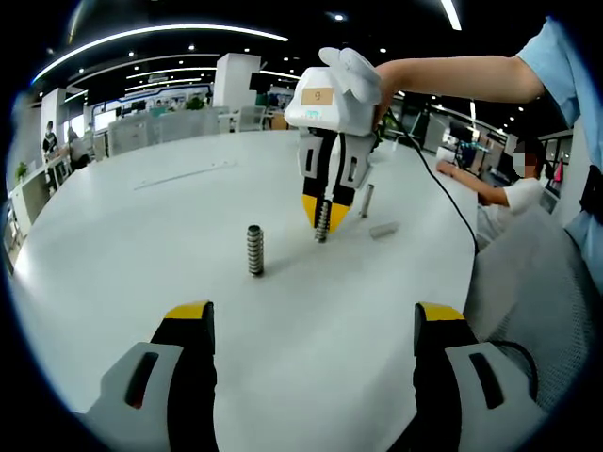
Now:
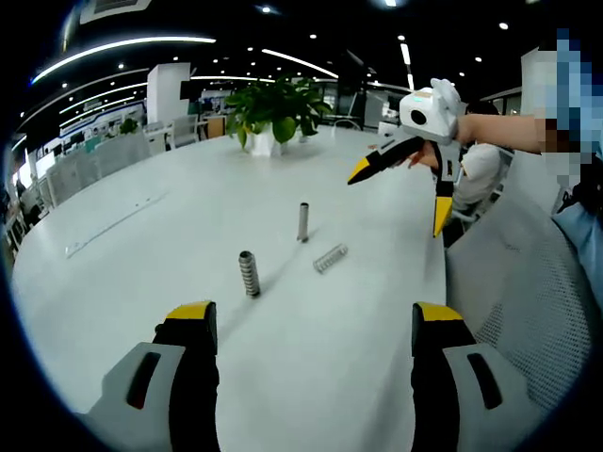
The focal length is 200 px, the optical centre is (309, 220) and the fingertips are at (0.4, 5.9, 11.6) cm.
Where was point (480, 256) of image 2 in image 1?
[500, 259]
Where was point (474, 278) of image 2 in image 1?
[494, 276]
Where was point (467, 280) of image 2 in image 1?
[488, 278]
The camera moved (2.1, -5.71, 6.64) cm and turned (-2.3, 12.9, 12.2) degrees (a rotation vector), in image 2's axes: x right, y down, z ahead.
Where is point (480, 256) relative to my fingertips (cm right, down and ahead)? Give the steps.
Same point in image 1: (500, 259)
Lens distortion: too large to triangulate
Depth ≈ 19.5 cm
Right of the camera ≈ 23.2 cm
Down from the camera ≈ 5.0 cm
From the fingertips = (right, down, depth) - fingertips = (23.2, 5.0, 19.5) - (0.4, 5.9, 11.6) = (22.8, -0.9, 7.9) cm
Would the fingertips close on that exact spot? no
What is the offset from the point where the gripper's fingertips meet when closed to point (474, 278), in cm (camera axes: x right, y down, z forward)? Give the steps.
Same point in image 1: (494, 276)
Lens distortion: too large to triangulate
Depth ≈ 18.8 cm
Right of the camera ≈ 21.7 cm
Down from the camera ≈ 7.7 cm
From the fingertips = (right, down, depth) - fingertips = (21.7, 7.7, 18.8) - (0.4, 5.9, 11.6) = (21.3, 1.8, 7.2) cm
Would the fingertips close on that exact spot? no
